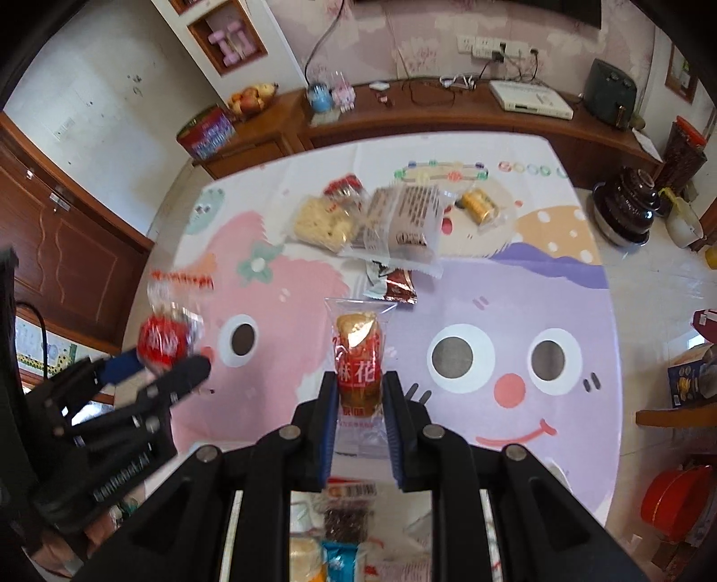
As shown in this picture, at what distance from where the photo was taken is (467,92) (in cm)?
83.5

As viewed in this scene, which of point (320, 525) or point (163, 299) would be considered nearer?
point (163, 299)

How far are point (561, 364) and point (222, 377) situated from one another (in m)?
0.39

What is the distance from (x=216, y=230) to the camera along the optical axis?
41.3 cm

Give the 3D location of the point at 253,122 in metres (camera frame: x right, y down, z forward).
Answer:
(-0.458, -0.804, 0.922)

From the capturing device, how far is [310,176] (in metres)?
0.39

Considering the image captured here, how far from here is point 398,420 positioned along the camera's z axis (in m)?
0.08

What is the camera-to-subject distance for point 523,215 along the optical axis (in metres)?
0.28

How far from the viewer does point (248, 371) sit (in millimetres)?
304

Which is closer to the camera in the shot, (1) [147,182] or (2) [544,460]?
(2) [544,460]

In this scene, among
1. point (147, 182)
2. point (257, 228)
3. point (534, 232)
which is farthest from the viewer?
point (147, 182)

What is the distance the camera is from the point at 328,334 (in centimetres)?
29.2

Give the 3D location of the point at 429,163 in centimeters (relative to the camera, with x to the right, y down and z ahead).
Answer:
(9.9, -20.6, 34.0)

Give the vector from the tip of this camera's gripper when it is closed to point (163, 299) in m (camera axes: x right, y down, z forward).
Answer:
(-0.130, -0.043, 0.018)

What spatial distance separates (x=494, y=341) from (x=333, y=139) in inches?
42.82

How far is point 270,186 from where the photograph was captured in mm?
411

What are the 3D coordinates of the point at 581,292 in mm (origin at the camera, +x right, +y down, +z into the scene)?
(245, -18, 229)

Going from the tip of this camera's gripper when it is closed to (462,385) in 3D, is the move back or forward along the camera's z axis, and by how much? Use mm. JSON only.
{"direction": "forward", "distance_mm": 109}

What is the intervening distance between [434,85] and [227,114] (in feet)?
3.08

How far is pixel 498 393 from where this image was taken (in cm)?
22.6

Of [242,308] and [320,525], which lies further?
[242,308]

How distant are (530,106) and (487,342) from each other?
1072 mm

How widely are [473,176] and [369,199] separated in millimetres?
152

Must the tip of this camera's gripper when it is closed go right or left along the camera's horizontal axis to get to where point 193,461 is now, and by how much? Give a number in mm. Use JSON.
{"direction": "left", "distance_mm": 46}

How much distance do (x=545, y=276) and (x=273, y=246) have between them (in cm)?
34.3

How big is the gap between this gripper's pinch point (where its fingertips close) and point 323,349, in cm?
16.4

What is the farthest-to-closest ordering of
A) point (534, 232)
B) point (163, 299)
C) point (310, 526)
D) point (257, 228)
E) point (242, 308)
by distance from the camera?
point (257, 228) > point (242, 308) > point (534, 232) > point (310, 526) > point (163, 299)
